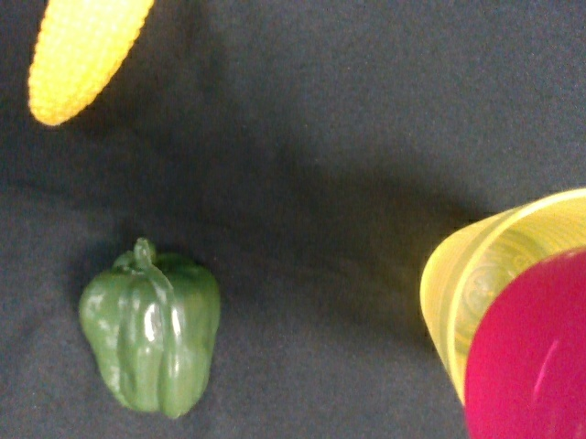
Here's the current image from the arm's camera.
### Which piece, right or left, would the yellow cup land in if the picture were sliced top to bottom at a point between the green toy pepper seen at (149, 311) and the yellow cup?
right

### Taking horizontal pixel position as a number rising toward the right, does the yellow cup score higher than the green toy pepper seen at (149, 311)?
yes

